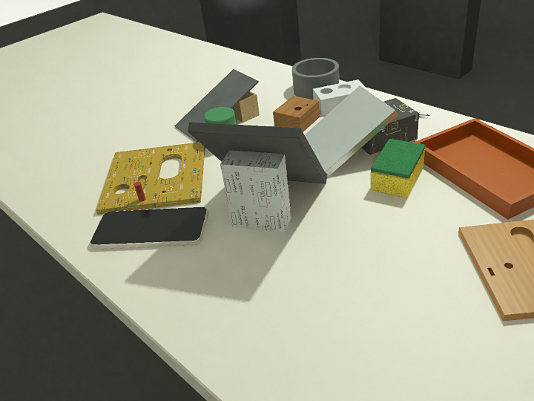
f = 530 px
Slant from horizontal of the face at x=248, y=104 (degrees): 90
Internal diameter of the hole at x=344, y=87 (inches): 1
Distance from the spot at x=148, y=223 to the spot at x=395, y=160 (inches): 14
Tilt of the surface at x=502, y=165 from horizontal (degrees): 0
